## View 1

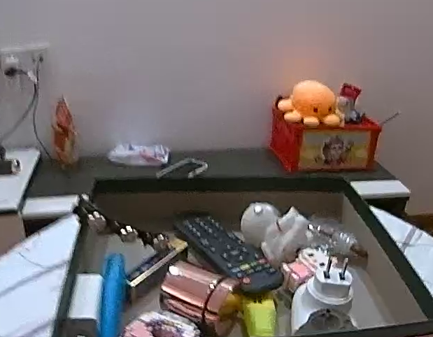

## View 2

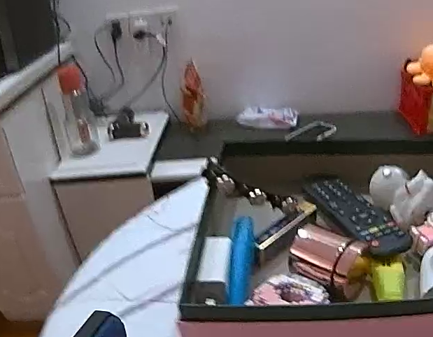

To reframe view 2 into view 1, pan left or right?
right

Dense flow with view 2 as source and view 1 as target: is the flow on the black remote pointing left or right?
left

